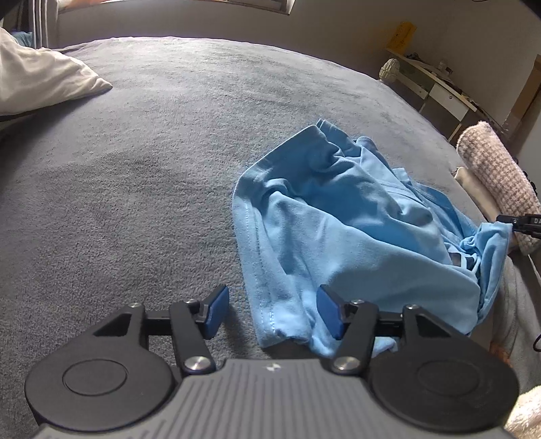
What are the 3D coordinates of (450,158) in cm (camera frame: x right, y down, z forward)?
(46.8, -18.7, 52.9)

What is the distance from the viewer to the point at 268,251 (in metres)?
0.169

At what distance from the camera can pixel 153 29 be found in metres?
0.940

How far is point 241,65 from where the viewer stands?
0.474m

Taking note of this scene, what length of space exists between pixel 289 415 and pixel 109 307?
144 millimetres

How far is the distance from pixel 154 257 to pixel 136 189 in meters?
0.070

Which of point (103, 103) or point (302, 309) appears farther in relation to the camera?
point (103, 103)

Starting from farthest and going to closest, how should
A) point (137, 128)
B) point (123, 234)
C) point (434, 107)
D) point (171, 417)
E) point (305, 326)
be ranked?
point (434, 107) > point (137, 128) > point (123, 234) > point (305, 326) > point (171, 417)

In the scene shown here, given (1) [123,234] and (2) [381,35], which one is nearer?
(1) [123,234]

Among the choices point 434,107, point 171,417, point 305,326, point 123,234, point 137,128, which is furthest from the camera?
point 434,107

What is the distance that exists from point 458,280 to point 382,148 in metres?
0.294

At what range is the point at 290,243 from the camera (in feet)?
0.582

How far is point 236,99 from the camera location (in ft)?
1.118

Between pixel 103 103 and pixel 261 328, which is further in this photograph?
pixel 103 103

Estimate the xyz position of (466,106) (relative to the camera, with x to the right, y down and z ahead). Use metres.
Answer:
(0.984, -0.627, 0.884)

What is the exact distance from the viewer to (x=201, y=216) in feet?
0.640

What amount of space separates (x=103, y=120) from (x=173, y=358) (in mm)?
283

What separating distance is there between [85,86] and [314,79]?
1.651 ft

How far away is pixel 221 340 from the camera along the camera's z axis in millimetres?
144

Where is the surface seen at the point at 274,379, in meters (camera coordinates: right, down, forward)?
(0.000, 0.036, 0.052)

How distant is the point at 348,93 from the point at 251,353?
0.608 meters

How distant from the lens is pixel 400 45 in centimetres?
117.8

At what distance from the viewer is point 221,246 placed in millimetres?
184
